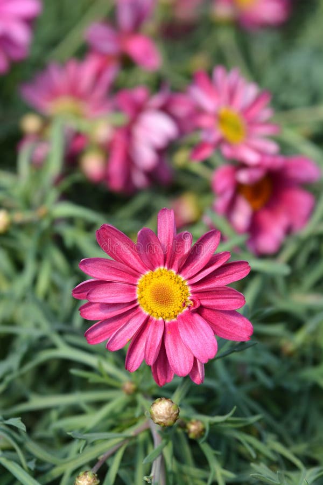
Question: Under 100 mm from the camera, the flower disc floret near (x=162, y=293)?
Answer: no

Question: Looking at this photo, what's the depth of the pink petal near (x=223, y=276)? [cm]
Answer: 23.0 cm

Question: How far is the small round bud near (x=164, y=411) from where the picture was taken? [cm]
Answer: 22.6 cm

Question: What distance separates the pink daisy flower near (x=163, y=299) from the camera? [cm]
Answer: 23.8 cm

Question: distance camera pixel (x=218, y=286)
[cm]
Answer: 22.8 cm

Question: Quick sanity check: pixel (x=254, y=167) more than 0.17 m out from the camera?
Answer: yes

